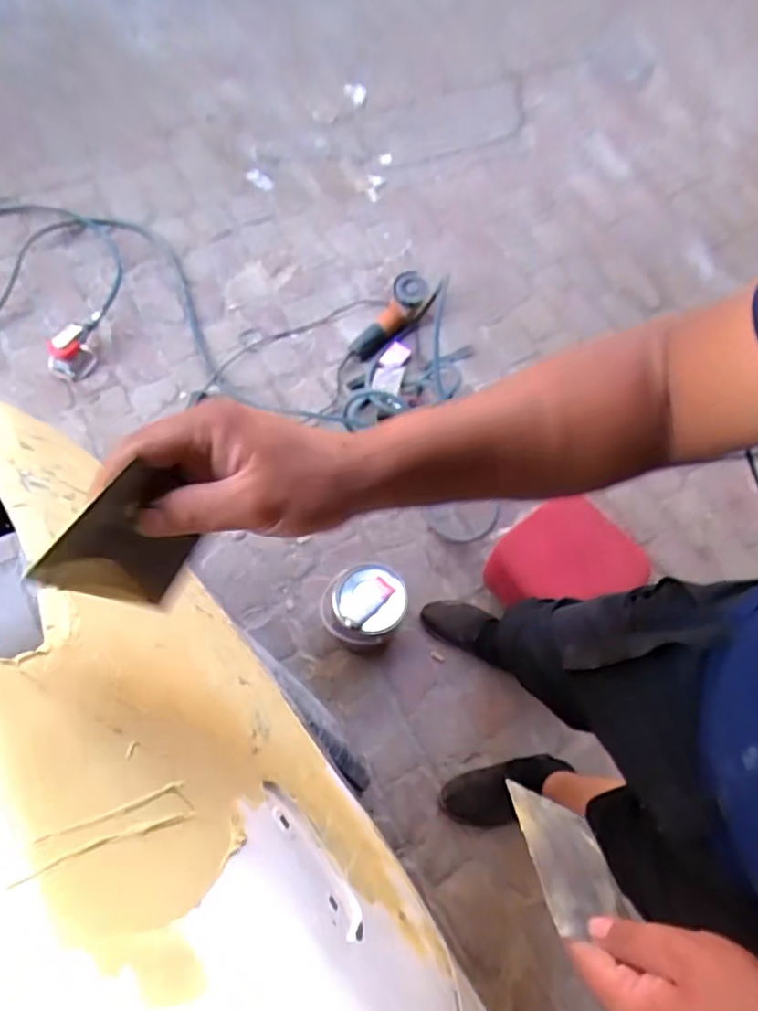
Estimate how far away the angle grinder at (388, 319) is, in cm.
170.5
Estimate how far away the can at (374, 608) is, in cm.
130.8
